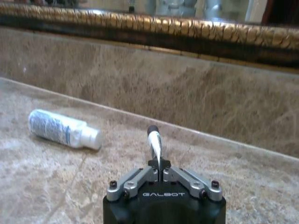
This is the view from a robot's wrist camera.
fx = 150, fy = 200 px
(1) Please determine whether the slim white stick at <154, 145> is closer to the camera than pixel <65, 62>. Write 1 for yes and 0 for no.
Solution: 1
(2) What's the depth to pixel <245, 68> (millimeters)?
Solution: Pixel <245, 68> sits about 291 mm away.
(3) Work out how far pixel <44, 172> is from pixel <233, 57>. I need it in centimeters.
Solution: The distance is about 36.0 cm.
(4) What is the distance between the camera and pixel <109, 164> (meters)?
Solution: Looks like 0.254 m.
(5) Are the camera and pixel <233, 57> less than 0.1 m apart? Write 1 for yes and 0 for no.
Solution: 0
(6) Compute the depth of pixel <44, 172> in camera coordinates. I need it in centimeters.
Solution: Around 22.9 cm.
